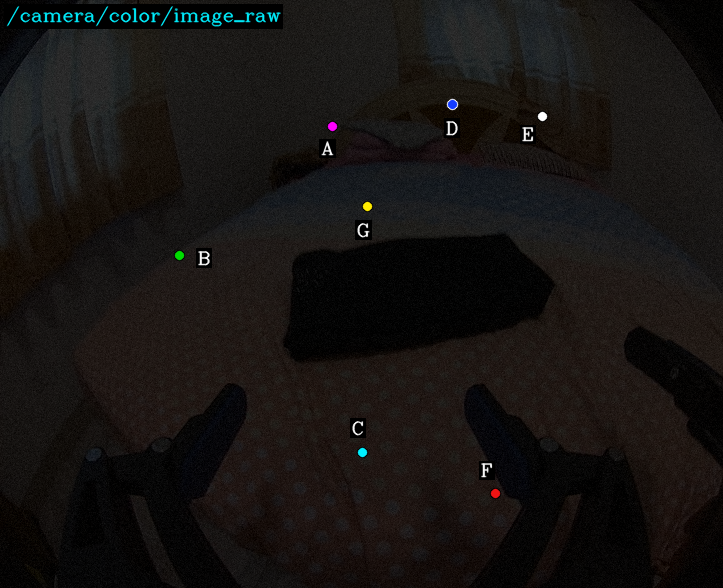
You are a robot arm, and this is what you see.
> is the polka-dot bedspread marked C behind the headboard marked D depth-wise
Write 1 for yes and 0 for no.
0
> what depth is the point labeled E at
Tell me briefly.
Estimated at 107.3 cm.
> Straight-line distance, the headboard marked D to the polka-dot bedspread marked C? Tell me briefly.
Somewhere around 181.3 cm.
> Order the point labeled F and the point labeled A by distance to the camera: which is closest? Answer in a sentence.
It looks like the point labeled F is nearer.
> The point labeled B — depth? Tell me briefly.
Roughly 52.3 cm from the viewpoint.
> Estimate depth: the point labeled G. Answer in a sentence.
I'd say 58.8 cm.
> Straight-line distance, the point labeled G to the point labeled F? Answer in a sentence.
I get 57.8 cm.
